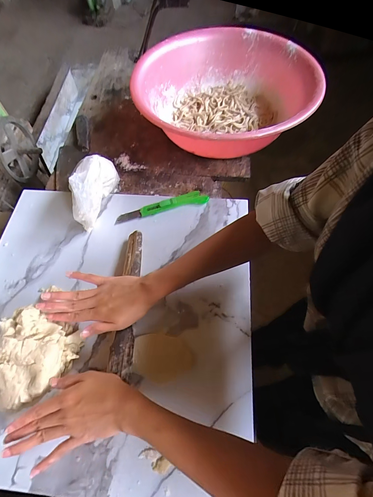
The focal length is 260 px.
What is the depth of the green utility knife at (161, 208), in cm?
53.3
